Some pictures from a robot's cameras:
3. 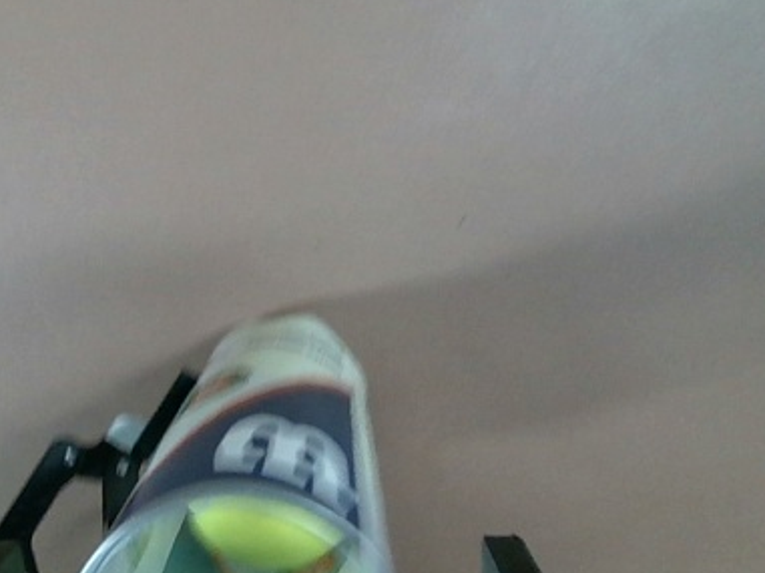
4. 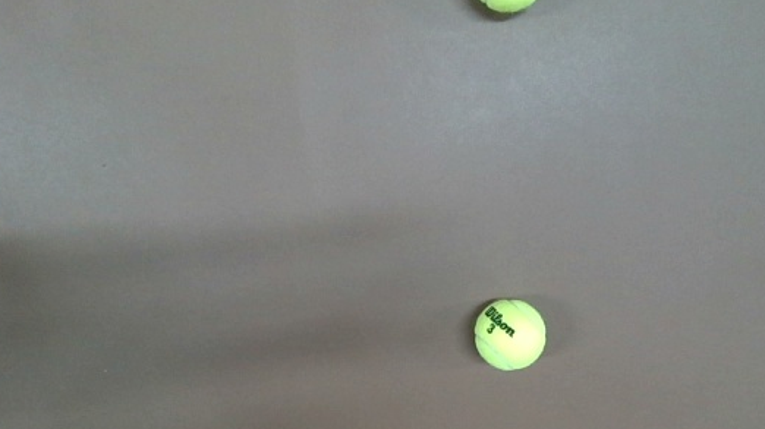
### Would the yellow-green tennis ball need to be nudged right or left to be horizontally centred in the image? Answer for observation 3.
right

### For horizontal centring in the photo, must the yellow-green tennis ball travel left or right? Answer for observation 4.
left

